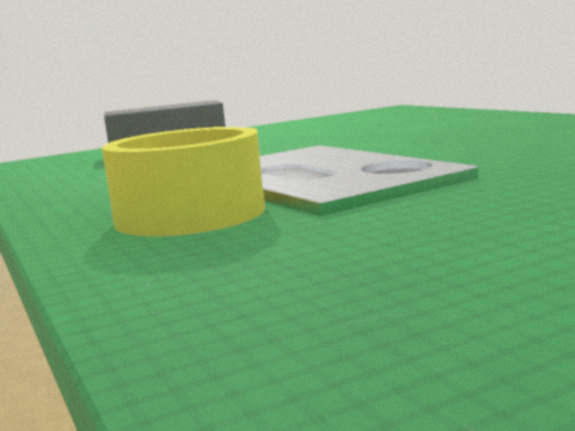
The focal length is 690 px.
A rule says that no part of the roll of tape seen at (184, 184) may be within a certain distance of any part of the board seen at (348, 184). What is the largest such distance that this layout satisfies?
Roughly 4 mm.
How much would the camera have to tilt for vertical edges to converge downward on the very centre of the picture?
Roughly 76°.
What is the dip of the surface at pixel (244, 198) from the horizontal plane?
Roughly 90°.
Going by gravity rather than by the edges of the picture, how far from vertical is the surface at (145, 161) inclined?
Roughly 0°.
